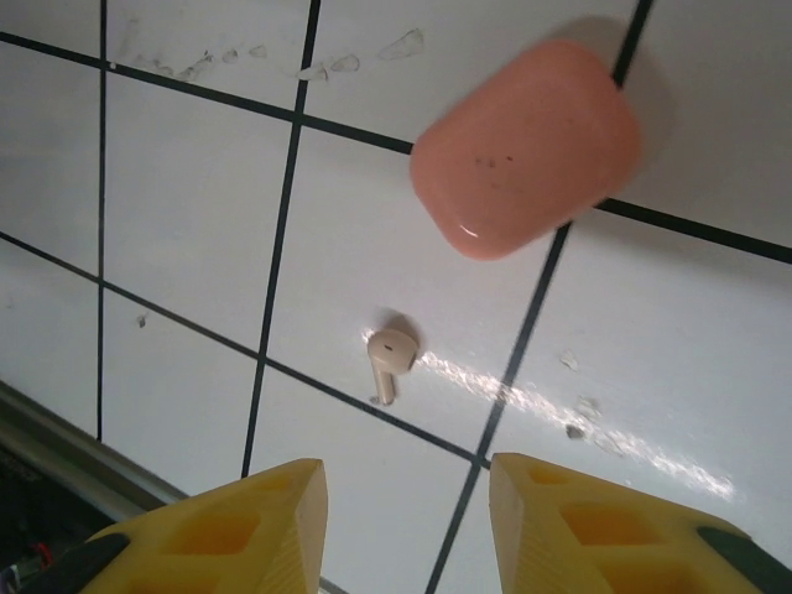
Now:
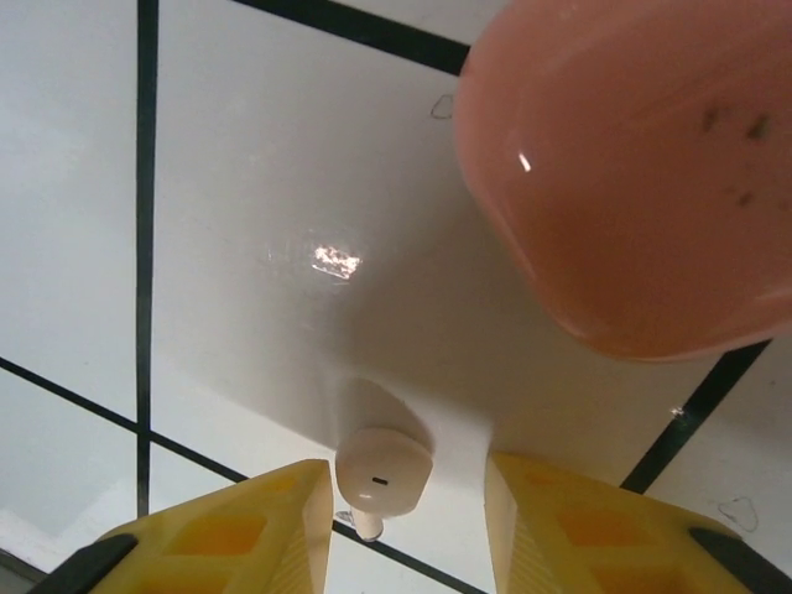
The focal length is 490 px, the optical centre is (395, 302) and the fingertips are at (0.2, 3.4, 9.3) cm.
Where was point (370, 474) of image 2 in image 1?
[383, 343]
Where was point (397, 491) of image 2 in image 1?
[398, 357]
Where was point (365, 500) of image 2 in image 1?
[382, 363]
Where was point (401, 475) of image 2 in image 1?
[399, 346]
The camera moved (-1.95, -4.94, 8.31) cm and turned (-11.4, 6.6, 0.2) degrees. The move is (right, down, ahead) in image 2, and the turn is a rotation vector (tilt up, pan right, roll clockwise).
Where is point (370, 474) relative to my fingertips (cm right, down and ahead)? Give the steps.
In image 1: (383, 343)
Lens distortion: small
Corrected for the turn = (383, 343) rotated by (11.4, -6.6, -0.2) degrees = (326, 245)
Shift in y = 245 − 474 = -229 px
Pixels from centre = 245 − 302 = -57 px
Depth = (focal length × move down − pixels from centre × move ahead) ÷ shift = (490 × (-4.94) − (-57) × 8.31) ÷ (-229) = (-2420.6 − (-473.67)) ÷ (-229) = -1946.93 ÷ (-229) = 8.5 cm
Right of the camera = (x − centre x) × depth ÷ focal length = (370 − 395) × 8.5 ÷ 490 = -0.4 cm
Down from the camera = (y − centre y) × depth ÷ focal length = (474 − 302) × 8.5 ÷ 490 = 3.0 cm
From the fingertips = (right, down, depth) − fingertips = (-0.4, 3.0, 8.5) − (0.2, 3.4, 9.3) = (-0.6, -0.4, -0.8) cm
Between the fingers? yes
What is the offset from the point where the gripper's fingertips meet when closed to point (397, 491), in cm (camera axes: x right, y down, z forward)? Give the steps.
In image 1: (398, 357)
Lens distortion: small
Corrected for the turn = (398, 357) rotated by (11.4, -6.6, -0.2) degrees = (341, 259)
Shift in y = 259 − 491 = -232 px
Pixels from centre = 259 − 302 = -43 px
Depth = (focal length × move down − pixels from centre × move ahead) ÷ shift = (490 × (-4.94) − (-43) × 8.31) ÷ (-232) = (-2420.6 − (-357.33)) ÷ (-232) = -2063.27 ÷ (-232) = 8.9 cm
Right of the camera = (x − centre x) × depth ÷ focal length = (397 − 395) × 8.9 ÷ 490 = 0.0 cm
Down from the camera = (y − centre y) × depth ÷ focal length = (491 − 302) × 8.9 ÷ 490 = 3.4 cm
From the fingertips = (right, down, depth) − fingertips = (0.0, 3.4, 8.9) − (0.2, 3.4, 9.3) = (-0.2, 0.0, -0.4) cm
Between the fingers? yes
